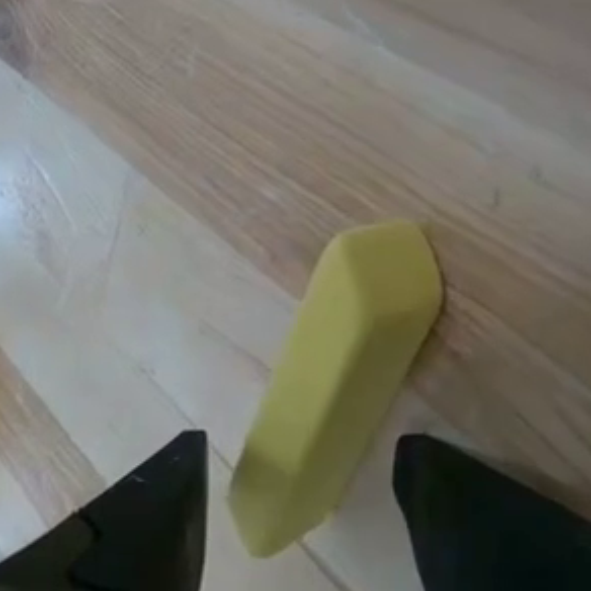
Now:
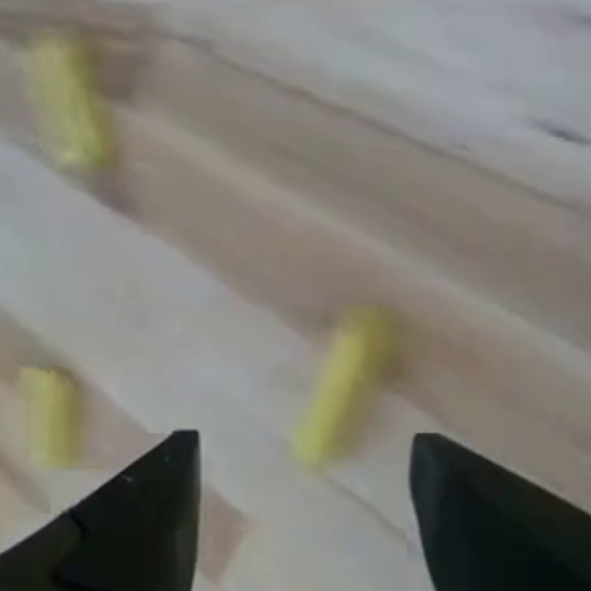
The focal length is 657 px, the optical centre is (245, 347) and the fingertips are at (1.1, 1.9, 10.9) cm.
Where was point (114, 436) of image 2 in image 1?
[19, 410]
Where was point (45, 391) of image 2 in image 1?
out of view
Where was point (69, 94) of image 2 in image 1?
out of view
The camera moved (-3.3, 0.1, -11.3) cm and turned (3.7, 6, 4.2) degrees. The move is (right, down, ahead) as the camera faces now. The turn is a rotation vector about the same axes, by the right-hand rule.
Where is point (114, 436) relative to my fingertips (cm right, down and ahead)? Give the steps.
Match in image 1: (19, 410)
Lens distortion: small
With the camera's turn undone = (19, 410) rotated by (-3.7, -6, -4.2) degrees = (-56, 477)
Disparity in x = -56 − 114 = -170 px
Pixels from centre = -56 − 245 = -301 px
Depth = (focal length × move right − pixels from centre × move ahead) / disparity = (657 × (-3.3) − (-301) × (-11.3)) / (-170) = (-2168.1 − 3401.3) / (-170) = -5569.4 / (-170) = 32.8 cm
Right of the camera = (x − centre x) × depth / focal length = (114 − 245) × 32.8 / 657 = -6.5 cm
Down from the camera = (y − centre y) × depth / focal length = (436 − 347) × 32.8 / 657 = 4.4 cm
Offset = (right, down, depth) − fingertips = (-6.5, 4.4, 32.8) − (1.1, 1.9, 10.9) = (-7.6, 2.5, 21.9) cm
Between the fingers? no
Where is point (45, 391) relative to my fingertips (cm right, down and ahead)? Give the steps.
Match in image 1: out of view, so can't triangulate
Depth by eye ≈ 33.6 cm
Right of the camera = (x − centre x) × depth / focal length = (45 − 245) × 33.6 / 657 = -10.2 cm
Down from the camera = (y − centre y) × depth / focal length = (391 − 347) × 33.6 / 657 = 2.3 cm
Offset = (right, down, depth) − fingertips = (-10.2, 2.3, 33.6) − (1.1, 1.9, 10.9) = (-11.3, 0.4, 22.7) cm
Between the fingers? no
